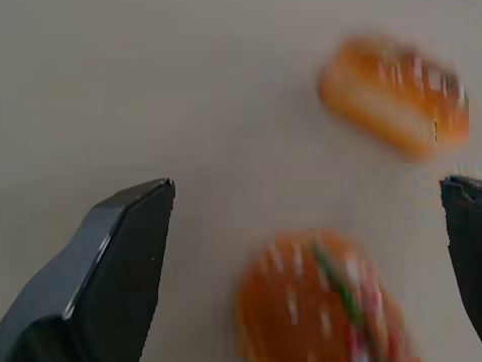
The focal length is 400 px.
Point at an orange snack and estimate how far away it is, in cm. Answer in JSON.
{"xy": [388, 89], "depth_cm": 18.8}
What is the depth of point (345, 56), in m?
0.20
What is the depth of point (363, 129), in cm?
21.3
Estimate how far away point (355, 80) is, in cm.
18.8
